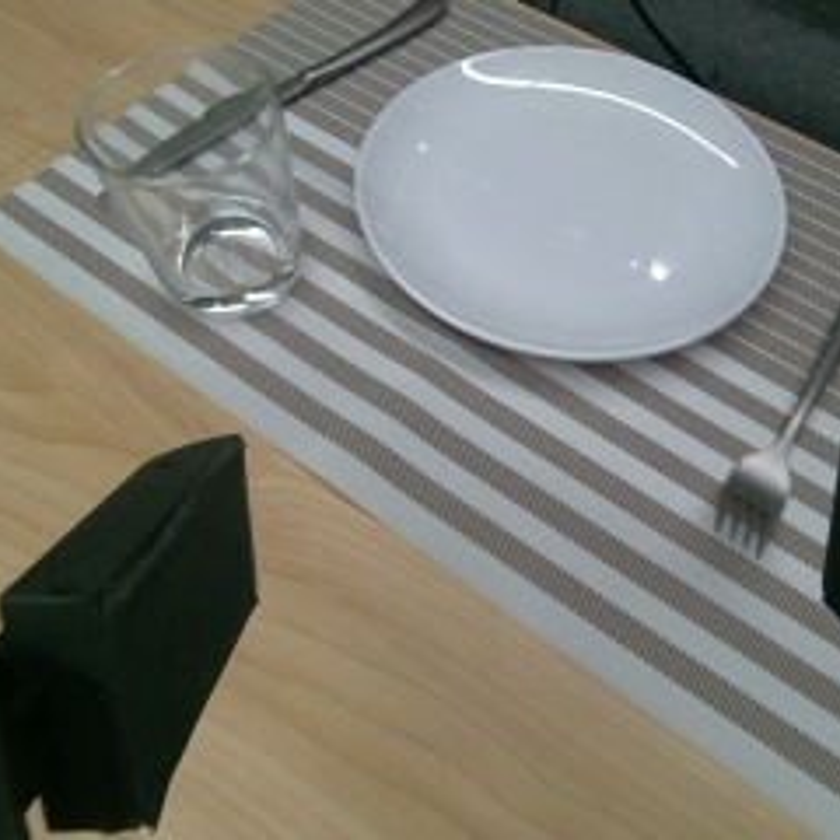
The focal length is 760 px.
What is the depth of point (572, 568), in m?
0.284
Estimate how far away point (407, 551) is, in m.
0.285
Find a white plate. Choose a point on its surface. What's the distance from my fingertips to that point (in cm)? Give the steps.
Where the fingertips would meet: at (534, 478), depth ≈ 11.2 cm
White plate: at (572, 201), depth ≈ 37.1 cm
Forward = object depth - fingertip depth = 37.1 - 11.2 = 25.9 cm
Right of the fingertips ≈ 4.0 cm
Down from the fingertips ≈ -11.6 cm
Straight-line distance = sqrt(forward^2 + right^2 + down^2) = sqrt(25.9^2 + 4.0^2 + (-11.6)^2) = 28.7 cm
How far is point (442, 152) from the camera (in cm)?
38.0
